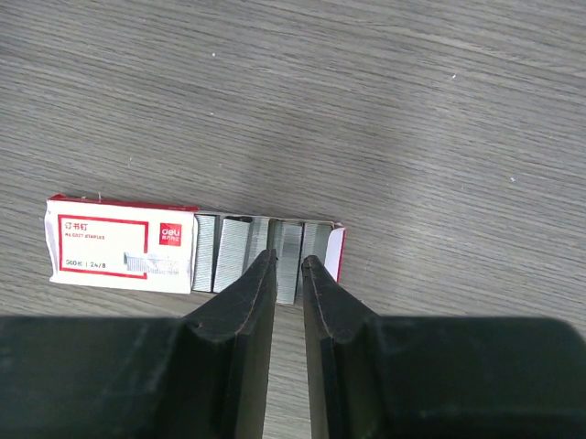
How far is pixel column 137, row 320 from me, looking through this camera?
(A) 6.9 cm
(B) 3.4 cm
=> B
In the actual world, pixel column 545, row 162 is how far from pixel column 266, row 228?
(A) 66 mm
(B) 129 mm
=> B
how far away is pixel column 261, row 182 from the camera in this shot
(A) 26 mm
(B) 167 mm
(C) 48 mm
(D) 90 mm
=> B
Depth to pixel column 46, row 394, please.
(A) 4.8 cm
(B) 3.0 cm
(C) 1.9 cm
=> B
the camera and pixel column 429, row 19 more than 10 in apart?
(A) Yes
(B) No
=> B
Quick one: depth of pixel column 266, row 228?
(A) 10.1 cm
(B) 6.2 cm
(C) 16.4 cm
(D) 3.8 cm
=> C
